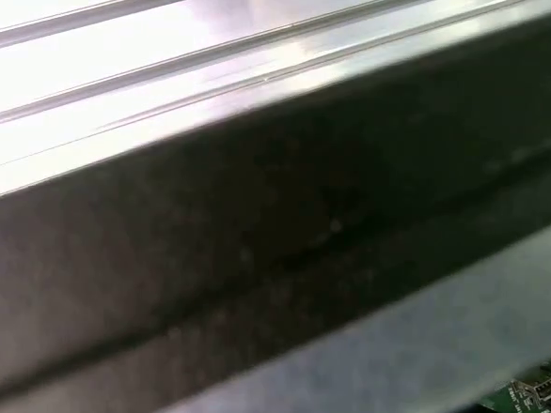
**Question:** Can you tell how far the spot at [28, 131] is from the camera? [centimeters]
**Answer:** 18.0 cm

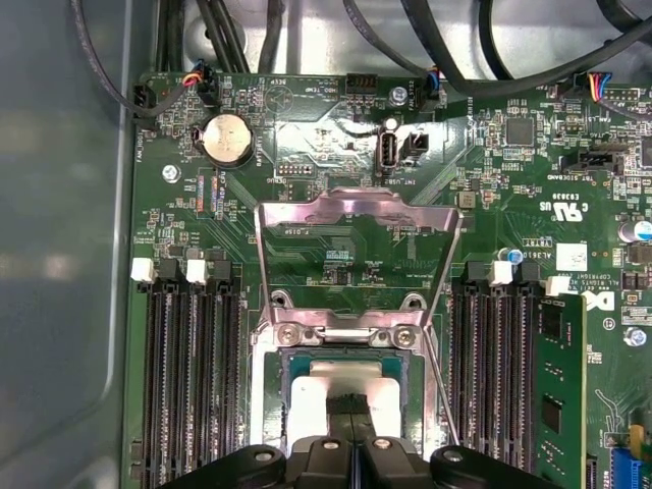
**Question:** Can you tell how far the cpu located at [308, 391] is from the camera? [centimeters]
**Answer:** 15.7 cm

